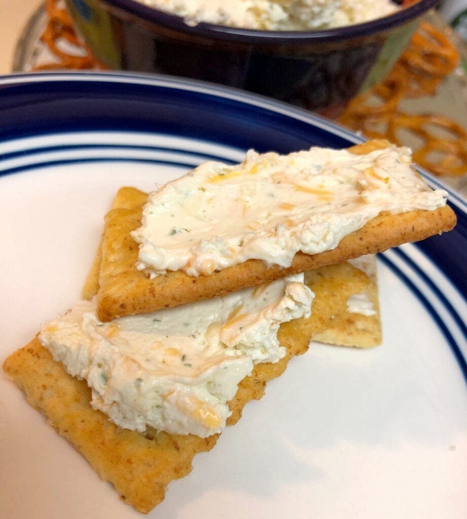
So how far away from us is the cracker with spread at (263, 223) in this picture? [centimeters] The depth is 14.1 centimeters.
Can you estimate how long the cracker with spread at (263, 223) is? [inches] I'd put the cracker with spread at (263, 223) at 2.6 inches.
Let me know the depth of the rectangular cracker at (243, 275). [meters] 0.136 meters from the camera.
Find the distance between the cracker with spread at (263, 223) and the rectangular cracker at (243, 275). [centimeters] Roughly 1.2 centimeters.
